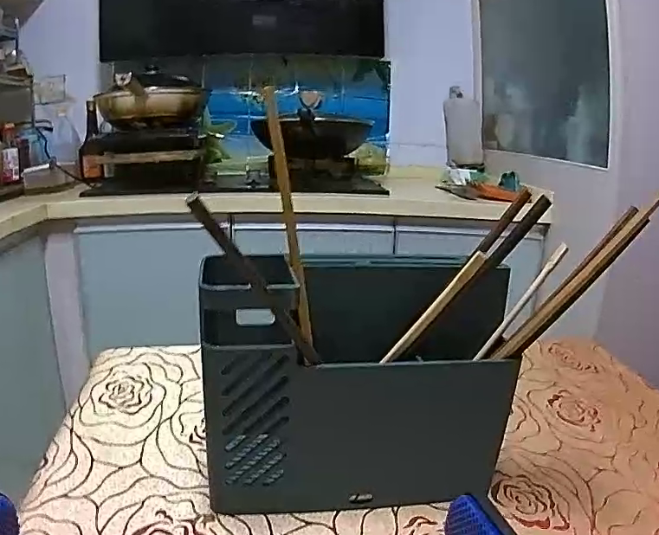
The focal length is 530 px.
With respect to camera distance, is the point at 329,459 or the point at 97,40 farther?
the point at 97,40

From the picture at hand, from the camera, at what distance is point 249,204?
1.15m

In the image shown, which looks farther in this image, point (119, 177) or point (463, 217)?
point (119, 177)

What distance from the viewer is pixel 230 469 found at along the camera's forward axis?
1.049 feet

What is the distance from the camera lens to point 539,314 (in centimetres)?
32.5

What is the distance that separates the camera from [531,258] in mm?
1238

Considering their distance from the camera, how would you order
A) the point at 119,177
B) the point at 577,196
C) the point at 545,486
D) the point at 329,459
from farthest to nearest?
1. the point at 119,177
2. the point at 577,196
3. the point at 545,486
4. the point at 329,459

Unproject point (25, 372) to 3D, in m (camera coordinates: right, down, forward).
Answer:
(-0.648, 0.214, 0.996)

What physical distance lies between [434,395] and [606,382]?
36.0cm

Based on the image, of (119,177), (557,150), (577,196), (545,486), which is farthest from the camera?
(119,177)

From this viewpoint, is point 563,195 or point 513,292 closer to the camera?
point 563,195

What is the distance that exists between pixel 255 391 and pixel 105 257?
3.143 ft

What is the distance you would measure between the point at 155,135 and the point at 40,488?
1048 millimetres

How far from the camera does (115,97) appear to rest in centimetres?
122.6

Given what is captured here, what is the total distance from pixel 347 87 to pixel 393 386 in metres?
1.47

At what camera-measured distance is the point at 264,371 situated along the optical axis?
1.000 feet

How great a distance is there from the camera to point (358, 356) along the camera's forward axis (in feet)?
1.17

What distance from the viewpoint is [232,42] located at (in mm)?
1457

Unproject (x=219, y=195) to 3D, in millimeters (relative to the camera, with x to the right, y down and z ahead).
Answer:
(-240, -164, 1170)

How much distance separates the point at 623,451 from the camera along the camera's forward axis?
1.386 ft

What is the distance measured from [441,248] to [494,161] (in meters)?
0.51

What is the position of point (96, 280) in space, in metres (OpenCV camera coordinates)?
(-0.533, 0.020, 1.151)

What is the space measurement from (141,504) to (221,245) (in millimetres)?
207
